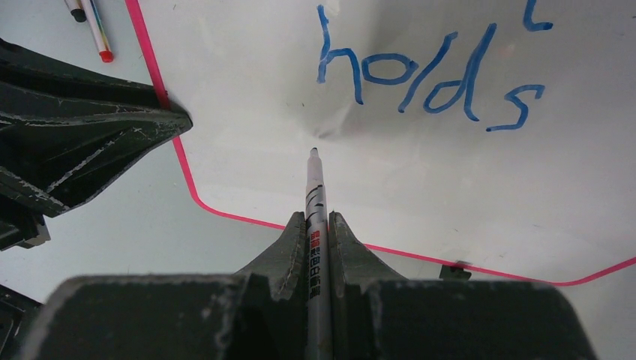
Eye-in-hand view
Who's closer to the camera, the spot at (10,138) or the spot at (148,56)?
Answer:
the spot at (10,138)
What's the camera depth reading for the spot at (22,298)?
Answer:
roughly 32.6 cm
Give me the depth of the spot at (539,19).
Answer:
roughly 12.3 cm
How far is the spot at (570,28) from me, looking through this camera?
Answer:
roughly 12.3 cm
From where this photo was taken, how far away is the spot at (19,294)?
Answer:
roughly 32.6 cm
what is distance between the spot at (19,294) and the spot at (10,138)
Answer:
roughly 29.0 cm
If you stretched a string from the spot at (539,19) straight to the spot at (570,28), how long would it be?
Answer:
roughly 1.3 cm
